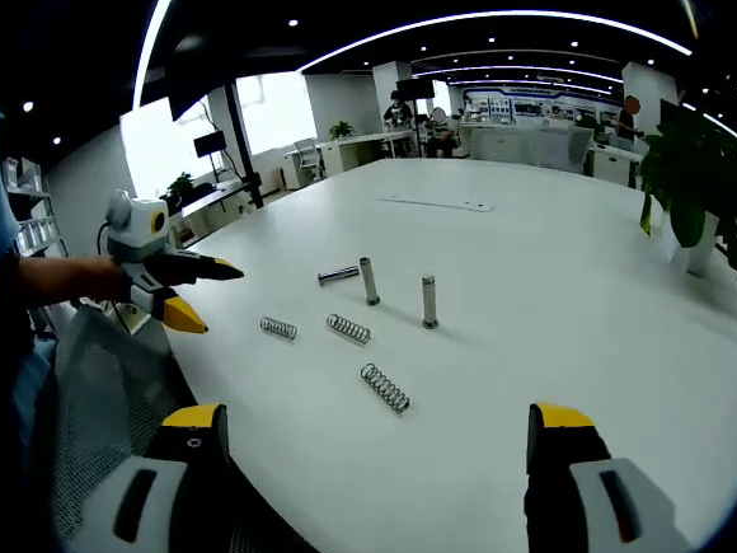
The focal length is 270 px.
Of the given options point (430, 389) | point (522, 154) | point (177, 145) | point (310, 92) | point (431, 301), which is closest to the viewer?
point (430, 389)

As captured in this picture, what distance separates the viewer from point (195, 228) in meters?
3.140

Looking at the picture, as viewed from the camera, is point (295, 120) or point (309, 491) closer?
point (309, 491)

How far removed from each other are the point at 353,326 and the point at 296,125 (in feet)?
17.738

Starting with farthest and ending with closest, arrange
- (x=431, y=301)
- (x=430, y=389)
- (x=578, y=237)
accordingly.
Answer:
1. (x=578, y=237)
2. (x=431, y=301)
3. (x=430, y=389)

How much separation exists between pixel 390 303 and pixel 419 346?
0.254ft

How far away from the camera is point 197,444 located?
0.065 m

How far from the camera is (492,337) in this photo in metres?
0.237

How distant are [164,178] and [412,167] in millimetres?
4177

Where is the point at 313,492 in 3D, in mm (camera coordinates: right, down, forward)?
(-41, 153, 142)

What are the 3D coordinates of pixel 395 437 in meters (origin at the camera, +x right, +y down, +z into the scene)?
(0.019, 0.120, 0.174)

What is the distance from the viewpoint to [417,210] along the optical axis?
0.561 metres

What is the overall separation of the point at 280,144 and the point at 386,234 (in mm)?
4957

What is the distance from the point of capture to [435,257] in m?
0.384

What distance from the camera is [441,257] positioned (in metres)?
0.381

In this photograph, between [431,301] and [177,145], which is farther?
[177,145]

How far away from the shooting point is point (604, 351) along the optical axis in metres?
0.179

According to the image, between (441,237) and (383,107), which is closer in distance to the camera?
(441,237)

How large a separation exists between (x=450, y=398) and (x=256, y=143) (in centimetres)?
513.5

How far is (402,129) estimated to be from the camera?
3864 mm

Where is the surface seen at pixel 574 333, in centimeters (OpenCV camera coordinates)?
(21.0, 5.7, 21.0)

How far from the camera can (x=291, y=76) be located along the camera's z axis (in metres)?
4.073

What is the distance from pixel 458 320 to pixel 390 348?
3.03 inches
